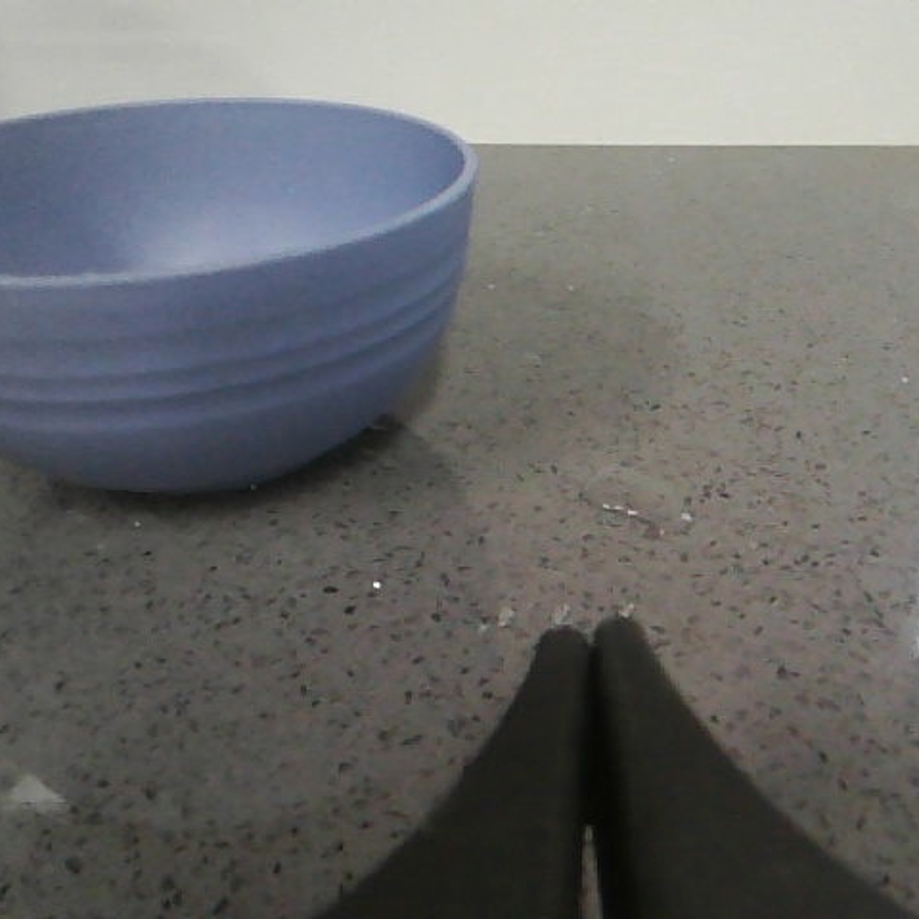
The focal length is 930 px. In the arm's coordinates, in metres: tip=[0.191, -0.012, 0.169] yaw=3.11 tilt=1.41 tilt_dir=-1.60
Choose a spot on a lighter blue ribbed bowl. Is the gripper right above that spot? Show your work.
Lighter blue ribbed bowl: pixel (205, 286)
Going straight down, the gripper lands: below the picture
Offset right in the picture ≈ -0.071 m
Offset up in the picture ≈ 0.081 m
Picture right, in the arm's axes = (cos(yaw), sin(yaw)) = (cos(3.11), sin(3.11)) = (-1.000, 0.032)
Picture up, in the arm's axes = (-sin(yaw), cos(yaw)) = (-0.032, -1.000)
Move = offset right · picture right + offset up · picture up = -0.071 · (-1.000, 0.032) + 0.081 · (-0.032, -1.000) = (0.068, -0.083) m
Target = tip + move = (0.191, -0.012) + (0.068, -0.083) = (0.259, -0.095) m
Distance to move = √(0.068² + (-0.083)²) = 0.107 m
Lined up (within 0.02 m)? 0.107 ≥ 0.02, so no
